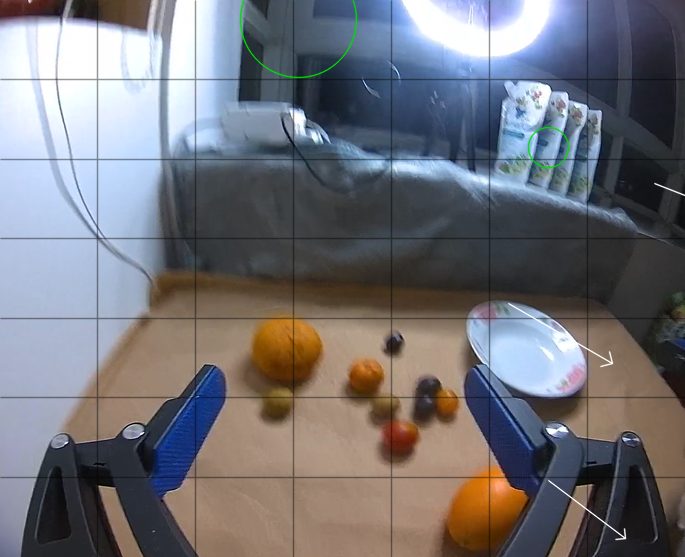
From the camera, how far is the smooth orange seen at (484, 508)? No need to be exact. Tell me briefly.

Approximately 140 mm.

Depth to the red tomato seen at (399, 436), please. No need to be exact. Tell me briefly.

Roughly 228 mm.

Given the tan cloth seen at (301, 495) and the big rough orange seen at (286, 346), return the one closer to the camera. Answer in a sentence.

The closer one is the tan cloth.

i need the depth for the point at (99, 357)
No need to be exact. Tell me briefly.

Depth: 255 mm.

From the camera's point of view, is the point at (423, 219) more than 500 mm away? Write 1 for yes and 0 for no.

0

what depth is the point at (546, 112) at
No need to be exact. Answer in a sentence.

That's 478 mm.

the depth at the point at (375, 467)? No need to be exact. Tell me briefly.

Approximately 220 mm.

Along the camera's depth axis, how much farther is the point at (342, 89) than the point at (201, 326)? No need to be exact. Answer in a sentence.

The gap is 629 mm.

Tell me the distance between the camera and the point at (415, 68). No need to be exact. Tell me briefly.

Approximately 914 mm.

